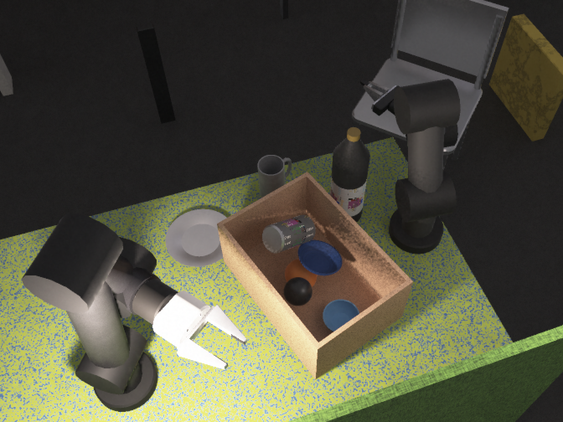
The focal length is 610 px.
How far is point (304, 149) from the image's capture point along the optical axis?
296.9 centimetres

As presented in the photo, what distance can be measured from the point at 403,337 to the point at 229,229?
480 mm

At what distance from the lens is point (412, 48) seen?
100.79 inches

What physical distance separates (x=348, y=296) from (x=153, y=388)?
0.493 meters

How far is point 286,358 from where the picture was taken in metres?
1.391

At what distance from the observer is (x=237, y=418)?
1316mm

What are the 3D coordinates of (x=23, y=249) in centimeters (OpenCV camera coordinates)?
(-65.5, 9.9, 157.9)

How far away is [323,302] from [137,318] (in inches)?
17.45

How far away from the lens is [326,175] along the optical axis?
170.1 centimetres

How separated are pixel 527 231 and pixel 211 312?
2010mm

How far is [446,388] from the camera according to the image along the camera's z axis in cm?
104.1

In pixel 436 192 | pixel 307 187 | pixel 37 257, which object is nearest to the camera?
pixel 37 257

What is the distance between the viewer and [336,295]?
1.477 metres

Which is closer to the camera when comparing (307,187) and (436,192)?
(436,192)

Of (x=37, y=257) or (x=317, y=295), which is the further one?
(x=317, y=295)

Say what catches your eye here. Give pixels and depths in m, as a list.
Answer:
- bowl [338, 313]: 1.446 m
- can [288, 234]: 1.363 m
- bottle [350, 173]: 1.425 m

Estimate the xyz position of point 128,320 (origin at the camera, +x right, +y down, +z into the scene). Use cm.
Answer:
(-36.1, 25.8, 145.7)

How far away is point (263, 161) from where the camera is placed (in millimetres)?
1604
